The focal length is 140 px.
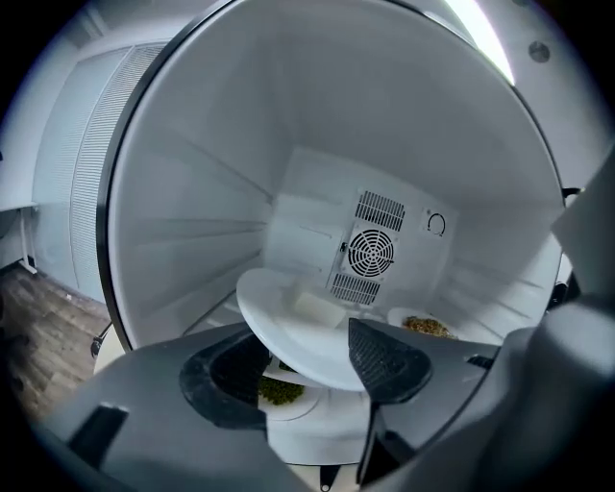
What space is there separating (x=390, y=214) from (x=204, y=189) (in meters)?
0.248

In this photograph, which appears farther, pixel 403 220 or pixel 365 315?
pixel 403 220

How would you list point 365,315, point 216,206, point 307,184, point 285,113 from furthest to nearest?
point 307,184 > point 365,315 > point 285,113 > point 216,206

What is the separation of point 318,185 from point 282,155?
70mm

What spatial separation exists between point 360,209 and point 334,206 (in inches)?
1.67

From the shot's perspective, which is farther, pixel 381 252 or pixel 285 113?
pixel 381 252

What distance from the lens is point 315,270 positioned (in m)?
0.237

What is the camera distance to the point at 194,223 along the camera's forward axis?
7.5cm

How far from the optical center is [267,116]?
10.3cm

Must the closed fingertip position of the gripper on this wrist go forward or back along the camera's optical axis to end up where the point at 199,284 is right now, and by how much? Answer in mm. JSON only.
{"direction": "back", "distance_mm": 19}

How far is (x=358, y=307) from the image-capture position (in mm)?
218

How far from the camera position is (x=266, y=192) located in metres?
0.169

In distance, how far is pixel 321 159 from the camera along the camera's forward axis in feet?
0.675

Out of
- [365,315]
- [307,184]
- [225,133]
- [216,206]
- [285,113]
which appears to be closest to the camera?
[225,133]

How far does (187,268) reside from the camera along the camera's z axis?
0.252 feet

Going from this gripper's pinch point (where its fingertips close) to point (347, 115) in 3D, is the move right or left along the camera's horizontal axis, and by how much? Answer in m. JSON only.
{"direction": "right", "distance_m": 0.029}

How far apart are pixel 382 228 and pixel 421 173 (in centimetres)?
10.3

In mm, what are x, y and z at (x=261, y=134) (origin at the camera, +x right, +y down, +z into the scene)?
(-43, -103, 109)

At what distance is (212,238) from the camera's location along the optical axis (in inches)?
3.81

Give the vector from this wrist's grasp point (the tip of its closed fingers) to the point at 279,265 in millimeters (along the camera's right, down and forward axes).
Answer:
(-58, -23, 125)

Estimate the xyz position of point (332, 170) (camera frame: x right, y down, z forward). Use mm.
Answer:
(35, -120, 210)

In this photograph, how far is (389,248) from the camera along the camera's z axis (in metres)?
0.224

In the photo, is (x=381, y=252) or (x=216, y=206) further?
(x=381, y=252)

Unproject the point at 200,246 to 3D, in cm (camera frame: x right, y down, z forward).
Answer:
(-7.4, -0.1, 8.5)

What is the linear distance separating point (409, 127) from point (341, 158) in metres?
0.117

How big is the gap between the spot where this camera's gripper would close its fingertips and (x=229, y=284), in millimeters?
97

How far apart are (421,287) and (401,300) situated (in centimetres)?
4.9
